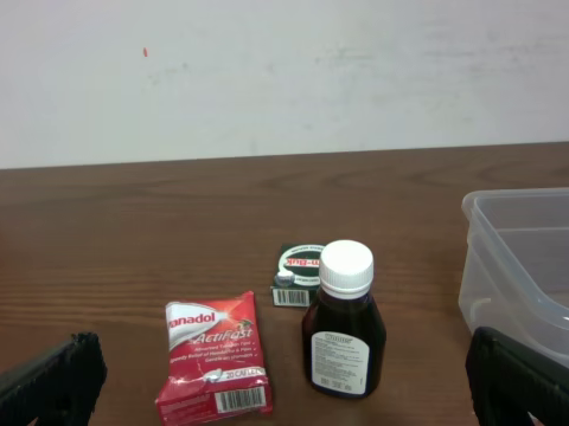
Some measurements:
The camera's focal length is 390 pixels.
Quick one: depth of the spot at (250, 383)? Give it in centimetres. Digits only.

23.8

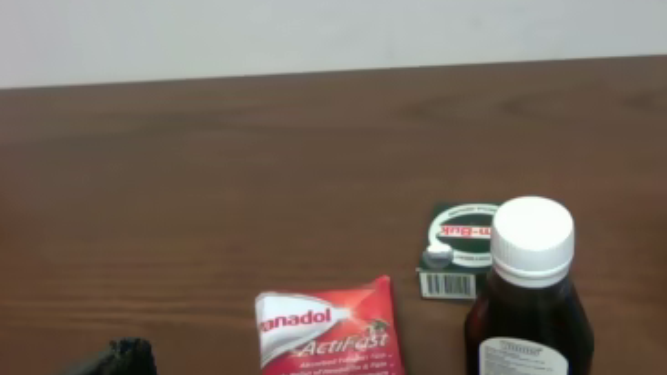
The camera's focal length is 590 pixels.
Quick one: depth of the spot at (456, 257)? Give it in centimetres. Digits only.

32.2

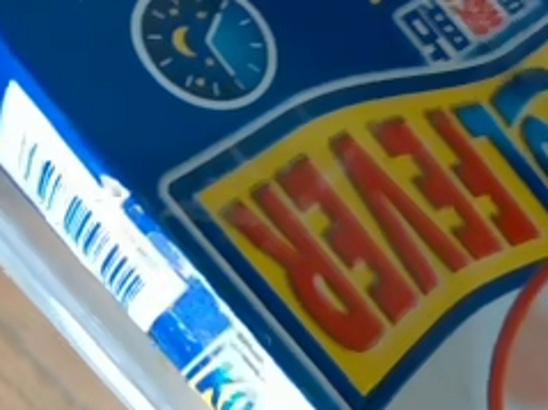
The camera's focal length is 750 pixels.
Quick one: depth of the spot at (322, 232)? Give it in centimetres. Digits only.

10.0

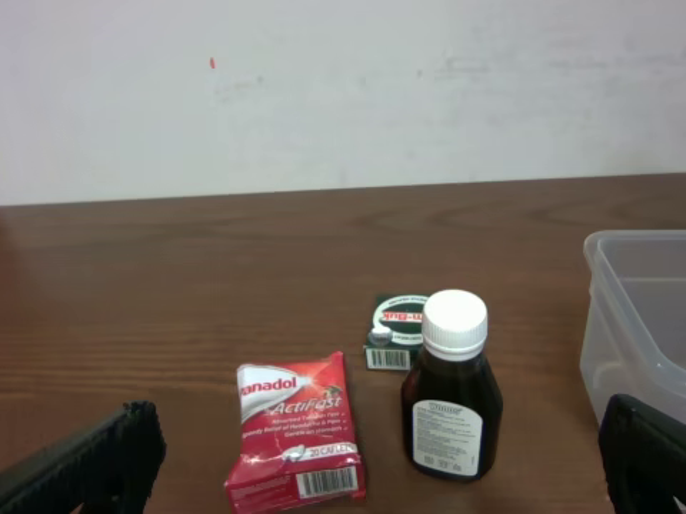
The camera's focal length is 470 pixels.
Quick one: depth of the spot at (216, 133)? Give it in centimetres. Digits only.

59.7

